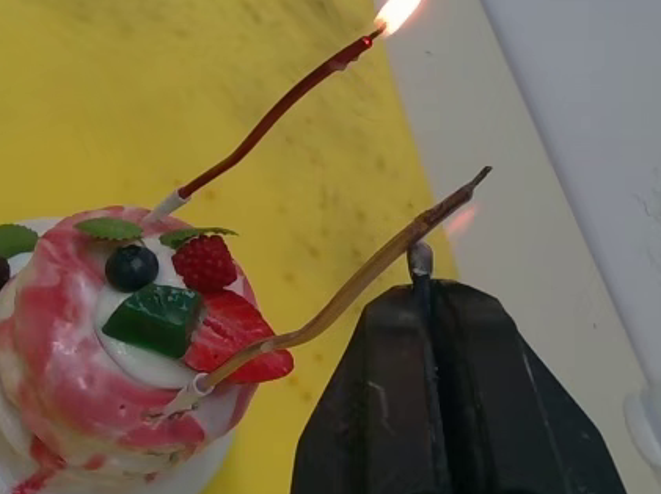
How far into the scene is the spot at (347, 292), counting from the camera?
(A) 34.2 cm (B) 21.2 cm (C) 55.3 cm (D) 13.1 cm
D
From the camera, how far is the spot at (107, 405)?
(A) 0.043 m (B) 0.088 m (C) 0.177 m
C
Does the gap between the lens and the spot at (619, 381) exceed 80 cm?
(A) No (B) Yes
A
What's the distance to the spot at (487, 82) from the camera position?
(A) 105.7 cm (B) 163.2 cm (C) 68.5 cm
C
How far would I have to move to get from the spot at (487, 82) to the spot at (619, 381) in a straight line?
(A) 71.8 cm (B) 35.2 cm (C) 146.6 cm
B
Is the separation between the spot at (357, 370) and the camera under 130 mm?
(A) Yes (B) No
A
